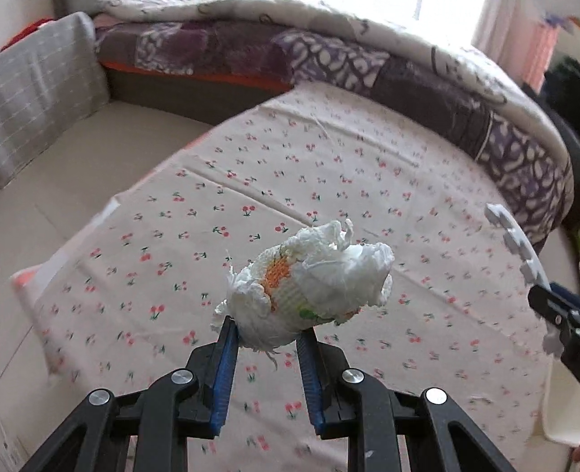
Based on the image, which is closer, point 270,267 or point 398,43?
point 270,267

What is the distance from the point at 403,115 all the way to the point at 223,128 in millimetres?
369

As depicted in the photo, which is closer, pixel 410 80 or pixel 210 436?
pixel 210 436

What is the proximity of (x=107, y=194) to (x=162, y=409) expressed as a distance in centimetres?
82.2

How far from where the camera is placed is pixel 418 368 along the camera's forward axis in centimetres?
23.2

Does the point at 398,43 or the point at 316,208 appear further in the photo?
the point at 398,43

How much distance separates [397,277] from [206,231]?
0.219 metres

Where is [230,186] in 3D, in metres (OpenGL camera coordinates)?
(-0.074, 0.063, -0.340)

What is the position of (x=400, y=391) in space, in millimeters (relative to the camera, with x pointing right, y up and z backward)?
(108, -143, -218)

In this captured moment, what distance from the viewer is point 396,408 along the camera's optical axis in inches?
2.52

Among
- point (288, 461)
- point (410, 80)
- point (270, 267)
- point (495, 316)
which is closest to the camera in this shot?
point (270, 267)

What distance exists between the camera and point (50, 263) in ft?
0.822

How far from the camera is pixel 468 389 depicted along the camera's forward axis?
8.59 inches

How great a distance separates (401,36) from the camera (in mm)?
503

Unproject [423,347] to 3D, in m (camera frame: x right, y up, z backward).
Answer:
(0.140, -0.110, -0.245)

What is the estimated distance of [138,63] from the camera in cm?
75.4

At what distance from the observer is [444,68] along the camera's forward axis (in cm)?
48.8

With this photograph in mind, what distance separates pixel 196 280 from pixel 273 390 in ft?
0.427

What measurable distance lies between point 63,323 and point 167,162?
10.09 inches

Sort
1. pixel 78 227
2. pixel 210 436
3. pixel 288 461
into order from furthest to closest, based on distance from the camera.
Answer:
pixel 78 227, pixel 288 461, pixel 210 436

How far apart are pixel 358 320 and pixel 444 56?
63.4 centimetres

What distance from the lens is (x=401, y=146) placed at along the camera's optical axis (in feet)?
1.412

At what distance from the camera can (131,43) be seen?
0.711m
